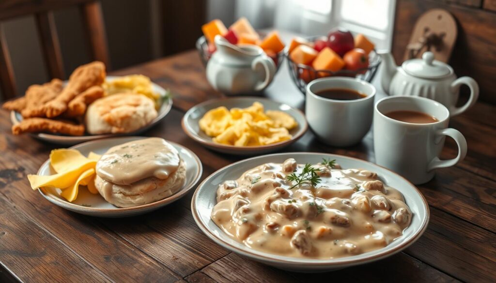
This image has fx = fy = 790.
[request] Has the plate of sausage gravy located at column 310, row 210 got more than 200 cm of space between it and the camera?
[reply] no
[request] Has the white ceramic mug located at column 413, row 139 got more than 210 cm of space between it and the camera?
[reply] no
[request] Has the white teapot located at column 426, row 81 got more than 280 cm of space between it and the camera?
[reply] no
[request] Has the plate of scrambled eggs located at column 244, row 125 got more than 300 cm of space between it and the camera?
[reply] no
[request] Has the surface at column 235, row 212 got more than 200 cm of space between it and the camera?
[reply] no
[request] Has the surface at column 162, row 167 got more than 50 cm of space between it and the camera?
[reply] yes
